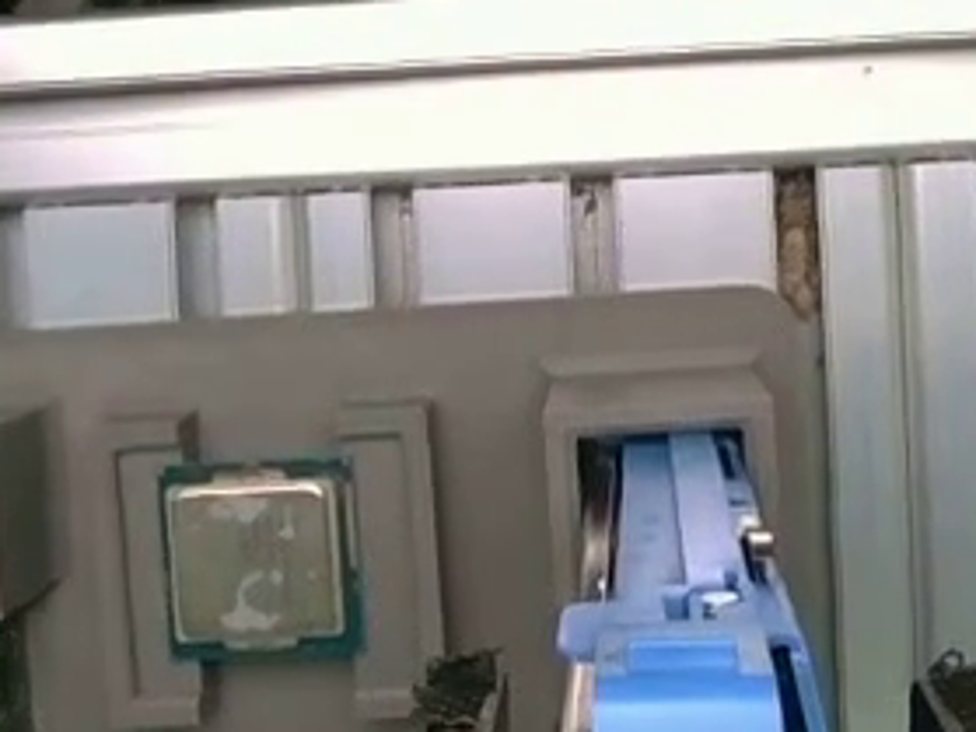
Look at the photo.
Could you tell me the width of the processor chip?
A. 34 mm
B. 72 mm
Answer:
A. 34 mm
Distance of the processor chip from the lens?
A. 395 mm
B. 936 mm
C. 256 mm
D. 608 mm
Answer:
C. 256 mm
